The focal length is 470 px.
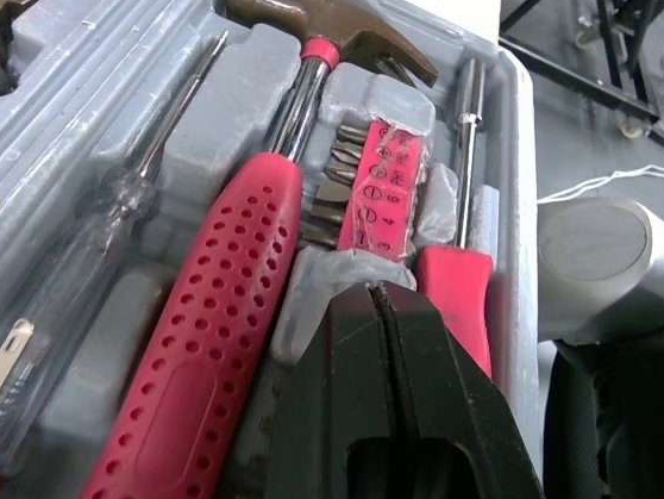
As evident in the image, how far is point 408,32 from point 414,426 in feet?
0.521

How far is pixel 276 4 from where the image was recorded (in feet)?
0.517

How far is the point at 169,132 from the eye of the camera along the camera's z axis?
0.120 metres

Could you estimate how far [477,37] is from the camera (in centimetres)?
18.1

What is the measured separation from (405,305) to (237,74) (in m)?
0.086

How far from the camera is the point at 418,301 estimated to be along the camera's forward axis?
8.3 cm

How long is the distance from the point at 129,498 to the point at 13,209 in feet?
0.203

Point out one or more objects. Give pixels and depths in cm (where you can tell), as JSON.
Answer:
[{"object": "clear screwdriver", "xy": [62, 305]}, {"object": "hammer", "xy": [320, 23], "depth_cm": 15.8}, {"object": "pink bit holder", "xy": [383, 180], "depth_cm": 13.0}]

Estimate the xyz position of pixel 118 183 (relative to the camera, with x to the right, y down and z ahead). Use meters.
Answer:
(-0.049, -0.015, 0.107)

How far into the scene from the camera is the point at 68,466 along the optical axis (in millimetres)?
85

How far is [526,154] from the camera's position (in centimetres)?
15.5

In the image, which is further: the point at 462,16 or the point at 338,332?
the point at 462,16

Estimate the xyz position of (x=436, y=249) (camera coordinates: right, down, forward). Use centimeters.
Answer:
(2.8, 0.0, 12.3)

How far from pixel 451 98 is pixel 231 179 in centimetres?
9.6

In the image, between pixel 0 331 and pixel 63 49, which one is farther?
pixel 63 49

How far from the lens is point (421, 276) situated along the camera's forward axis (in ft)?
0.396

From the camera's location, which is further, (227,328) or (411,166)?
(411,166)

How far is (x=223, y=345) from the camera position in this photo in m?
0.094
